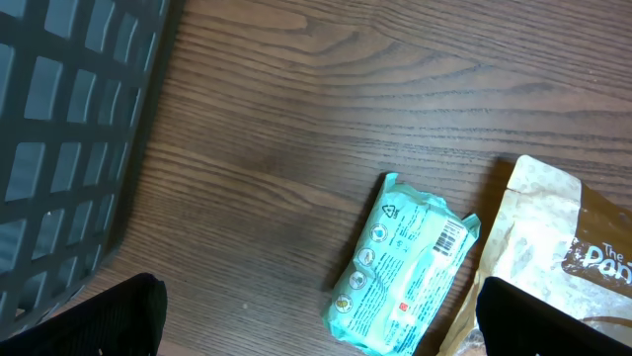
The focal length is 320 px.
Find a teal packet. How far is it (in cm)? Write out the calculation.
Position in the image: (391, 288)
Edge pixels: (355, 250), (444, 297)
Span in the image = sqrt((444 - 355)**2 + (297 - 250)**2) = 101 px
Real span ~ 7.2 cm
Depth = focal length * real span / span in the image = 320 * 7.2 / 101 = 22.8 cm
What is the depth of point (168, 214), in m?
0.261
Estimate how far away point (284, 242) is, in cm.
25.6
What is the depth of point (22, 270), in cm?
15.2
